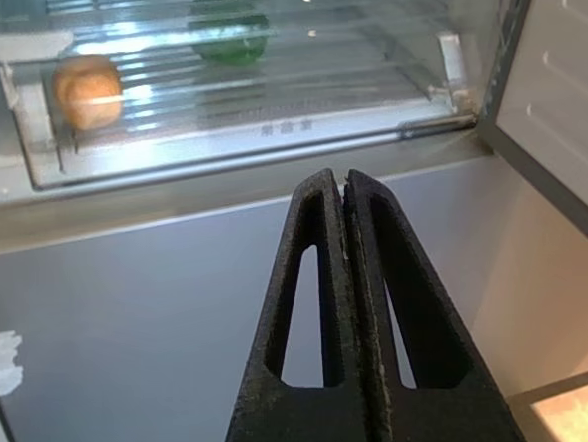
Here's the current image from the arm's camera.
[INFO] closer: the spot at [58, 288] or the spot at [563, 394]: the spot at [58, 288]
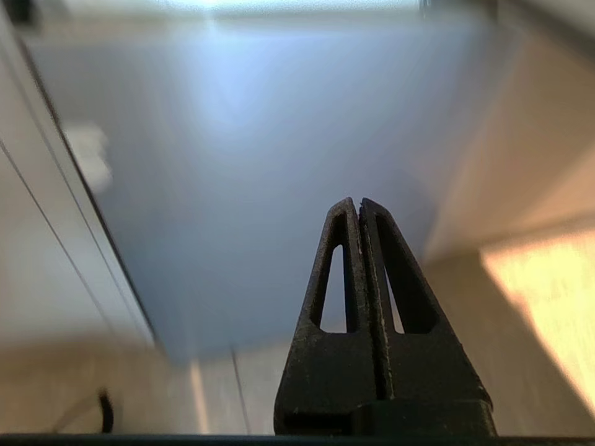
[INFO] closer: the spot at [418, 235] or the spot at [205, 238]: the spot at [205, 238]
